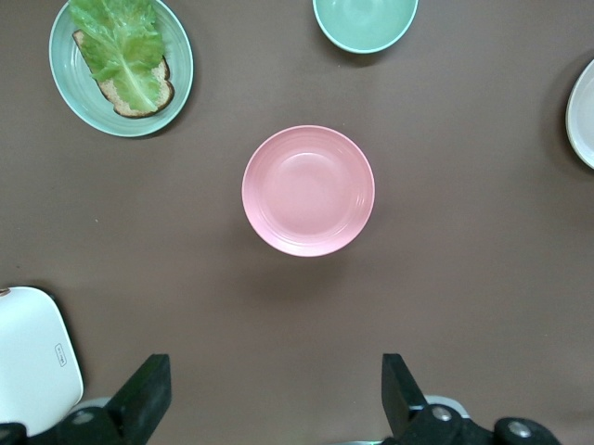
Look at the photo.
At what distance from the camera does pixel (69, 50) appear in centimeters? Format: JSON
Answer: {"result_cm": 50.8}
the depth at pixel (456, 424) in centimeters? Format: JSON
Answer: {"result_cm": 9.9}
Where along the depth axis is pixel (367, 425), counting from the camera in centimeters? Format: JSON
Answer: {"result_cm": 65.3}
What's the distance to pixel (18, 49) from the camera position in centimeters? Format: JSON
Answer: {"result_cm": 51.7}
